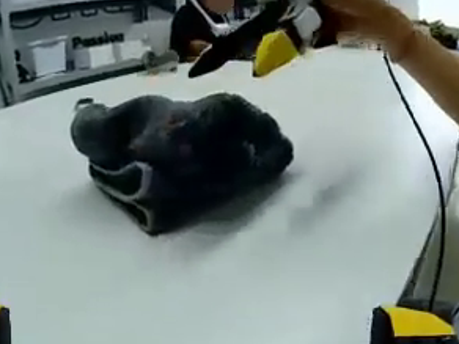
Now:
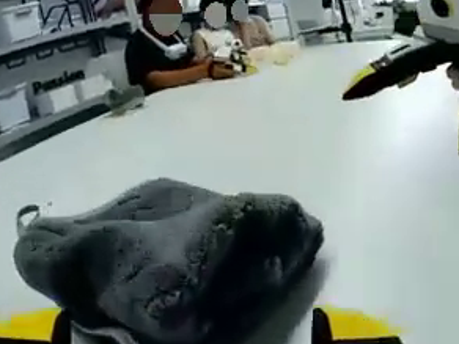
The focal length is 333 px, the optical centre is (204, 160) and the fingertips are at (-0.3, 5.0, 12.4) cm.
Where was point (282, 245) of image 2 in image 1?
[257, 138]
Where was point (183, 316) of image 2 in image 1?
[188, 144]
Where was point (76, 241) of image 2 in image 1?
[124, 105]
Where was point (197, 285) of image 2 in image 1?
[196, 131]
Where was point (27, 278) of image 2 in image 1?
[78, 137]
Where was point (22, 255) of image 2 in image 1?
[81, 118]
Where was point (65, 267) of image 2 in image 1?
[113, 122]
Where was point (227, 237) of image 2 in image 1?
[218, 110]
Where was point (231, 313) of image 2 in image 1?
[219, 171]
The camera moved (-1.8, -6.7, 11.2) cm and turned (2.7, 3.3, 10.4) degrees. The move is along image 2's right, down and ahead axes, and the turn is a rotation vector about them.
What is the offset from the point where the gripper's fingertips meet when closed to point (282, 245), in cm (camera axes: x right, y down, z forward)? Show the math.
Match in image 1: (257, 138)
Lens distortion: small
With the camera's turn undone = (257, 138) rotated by (-2.7, -3.3, -10.4) degrees = (234, 146)
Shift in y = 146 - 245 = -99 px
Pixels from centre = 146 - 160 = -14 px
Depth = (focal length · move down - pixels from centre · move ahead) / shift = (333 · (-6.7) - (-14) · 11.2) / (-99) = (-2231.1 - (-156.8)) / (-99) = -2074.3 / (-99) = 21.0 cm
Right of the camera ≈ 5.1 cm
Down from the camera ≈ 5.6 cm
Offset = (right, down, depth) - fingertips = (5.1, 5.6, 21.0) - (-0.3, 5.0, 12.4) = (5.4, 0.6, 8.6) cm
Would closing now pinch that exact spot? no
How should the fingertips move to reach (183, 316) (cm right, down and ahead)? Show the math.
Match in image 1: (188, 144)
Lens distortion: too large to triangulate
Estimated depth ≈ 13.9 cm
Right of the camera ≈ -1.0 cm
Down from the camera ≈ 7.1 cm
Offset = (right, down, depth) - fingertips = (-1.0, 7.1, 13.9) - (-0.3, 5.0, 12.4) = (-0.7, 2.1, 1.5) cm
Would closing now pinch that exact spot? no
